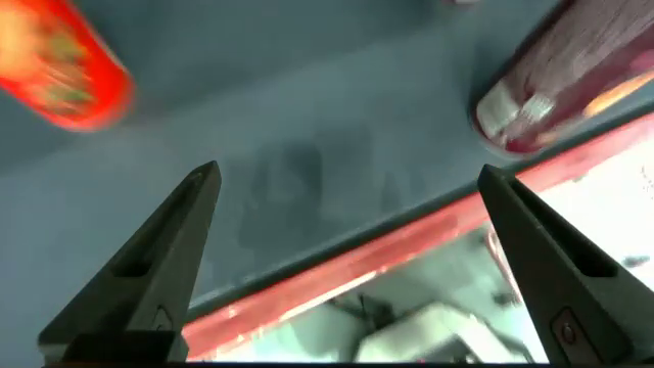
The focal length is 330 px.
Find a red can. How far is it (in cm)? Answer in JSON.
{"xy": [585, 65], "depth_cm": 16.6}
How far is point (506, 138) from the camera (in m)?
0.233
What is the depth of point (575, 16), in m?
0.159
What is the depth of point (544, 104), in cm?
19.5
